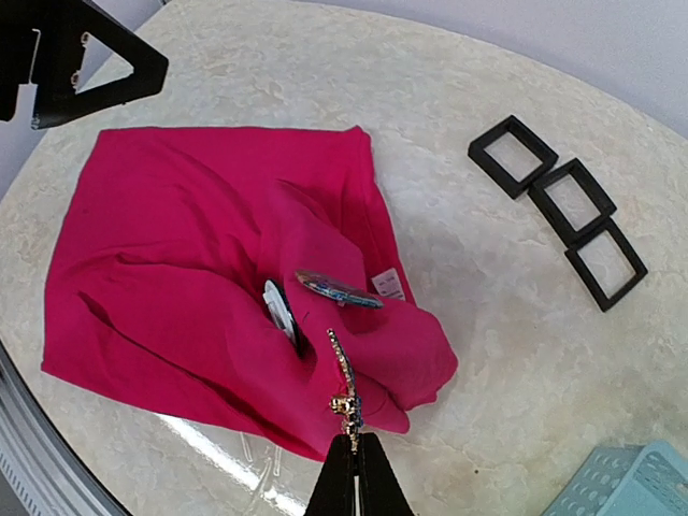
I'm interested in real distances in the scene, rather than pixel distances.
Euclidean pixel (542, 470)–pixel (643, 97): 18.3 in
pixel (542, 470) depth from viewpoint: 9.6 in
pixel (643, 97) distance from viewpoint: 13.5 in
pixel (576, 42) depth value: 13.7 in
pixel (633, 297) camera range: 11.0 in
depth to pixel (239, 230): 13.7 in
